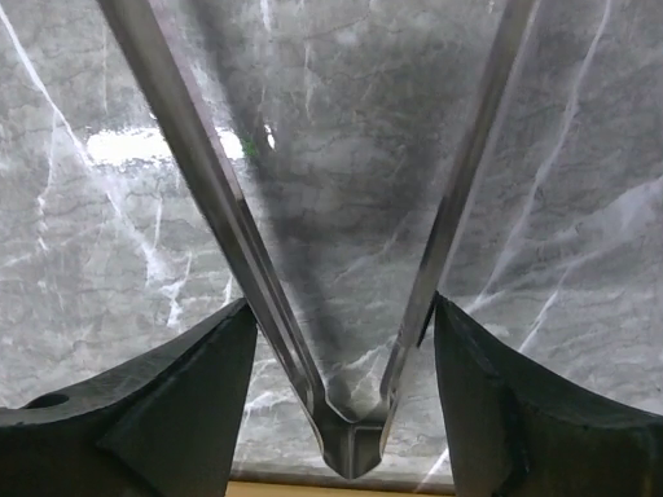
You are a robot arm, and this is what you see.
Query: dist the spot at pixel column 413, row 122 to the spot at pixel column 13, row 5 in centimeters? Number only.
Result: 9.9
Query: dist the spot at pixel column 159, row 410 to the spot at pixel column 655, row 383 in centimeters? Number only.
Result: 16.2
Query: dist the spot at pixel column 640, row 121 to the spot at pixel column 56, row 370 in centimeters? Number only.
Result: 21.4
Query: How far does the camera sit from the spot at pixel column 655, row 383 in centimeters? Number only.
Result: 16.6
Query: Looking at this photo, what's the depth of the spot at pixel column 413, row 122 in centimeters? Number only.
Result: 12.6
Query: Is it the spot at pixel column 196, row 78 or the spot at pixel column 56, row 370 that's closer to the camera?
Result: spot at pixel column 196, row 78
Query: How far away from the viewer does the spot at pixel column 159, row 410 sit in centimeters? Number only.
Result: 8.3
